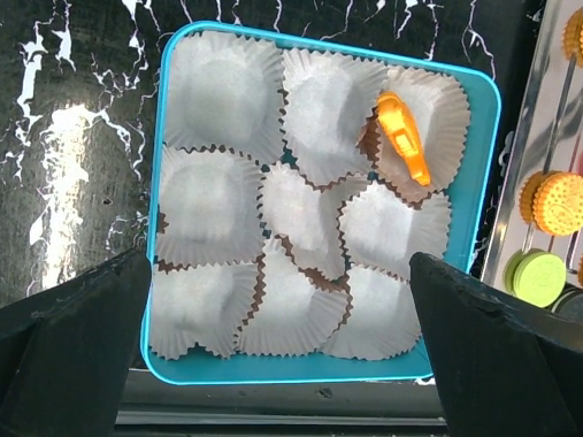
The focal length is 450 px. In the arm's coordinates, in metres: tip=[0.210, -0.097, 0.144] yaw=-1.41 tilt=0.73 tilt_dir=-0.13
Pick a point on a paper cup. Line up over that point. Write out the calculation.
Paper cup: pixel (334, 89)
Going straight down, the gripper lands at: (234, 203)
Gap right in the picture: about 0.060 m
Gap up in the picture: about 0.065 m
Picture right, in the arm's axes = (cos(yaw), sin(yaw)) = (cos(-1.41), sin(-1.41)) = (0.160, -0.987)
Picture up, in the arm's axes = (-sin(yaw), cos(yaw)) = (0.987, 0.160)
Move = gap right * picture right + gap up * picture up = 0.060 * (0.160, -0.987) + 0.065 * (0.987, 0.160) = (0.074, -0.049) m
Goal = tip + move = (0.210, -0.097) + (0.074, -0.049) = (0.284, -0.146) m
Length of the move = sqrt(0.074^2 + (-0.049)^2) = 0.089 m
Lined up already (within 0.02 m)? 0.089 >= 0.02, so no
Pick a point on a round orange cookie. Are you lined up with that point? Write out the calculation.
Round orange cookie: pixel (564, 198)
Going straight down, the gripper lands at: (234, 203)
Gap right in the picture: about 0.243 m
Gap up in the picture: about -0.006 m
Picture right, in the arm's axes = (cos(yaw), sin(yaw)) = (cos(-1.41), sin(-1.41)) = (0.160, -0.987)
Picture up, in the arm's axes = (-sin(yaw), cos(yaw)) = (0.987, 0.160)
Move = gap right * picture right + gap up * picture up = 0.243 * (0.160, -0.987) + (-0.006) * (0.987, 0.160) = (0.033, -0.241) m
Goal = tip + move = (0.210, -0.097) + (0.033, -0.241) = (0.243, -0.338) m
Length of the move = sqrt(0.033^2 + (-0.241)^2) = 0.243 m
Lined up (within 0.02 m)? 0.243 >= 0.02, so no
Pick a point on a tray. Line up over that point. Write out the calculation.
Tray: pixel (570, 109)
Going straight down, the gripper lands at: (234, 203)
Gap right in the picture: about 0.253 m
Gap up in the picture: about 0.058 m
Picture right, in the arm's axes = (cos(yaw), sin(yaw)) = (cos(-1.41), sin(-1.41)) = (0.160, -0.987)
Picture up, in the arm's axes = (-sin(yaw), cos(yaw)) = (0.987, 0.160)
Move = gap right * picture right + gap up * picture up = 0.253 * (0.160, -0.987) + 0.058 * (0.987, 0.160) = (0.098, -0.240) m
Goal = tip + move = (0.210, -0.097) + (0.098, -0.240) = (0.308, -0.337) m
Length of the move = sqrt(0.098^2 + (-0.240)^2) = 0.259 m
Lined up already (within 0.02 m)? 0.259 >= 0.02, so no
